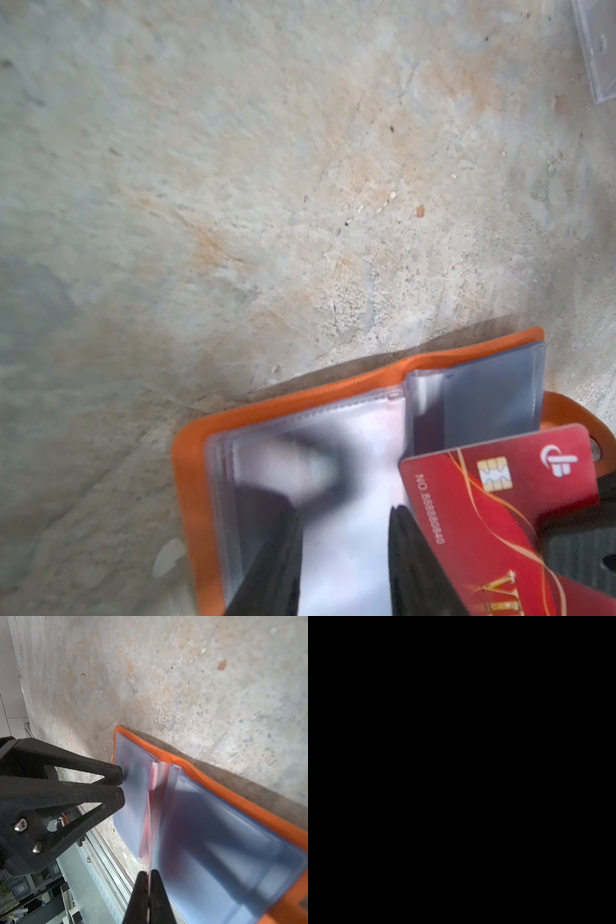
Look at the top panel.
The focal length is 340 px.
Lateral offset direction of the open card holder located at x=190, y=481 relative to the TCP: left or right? left
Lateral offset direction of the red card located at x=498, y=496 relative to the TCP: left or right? right
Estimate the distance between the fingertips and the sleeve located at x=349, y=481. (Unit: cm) 1.6 centimeters
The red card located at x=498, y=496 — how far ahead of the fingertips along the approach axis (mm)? 13 millimeters
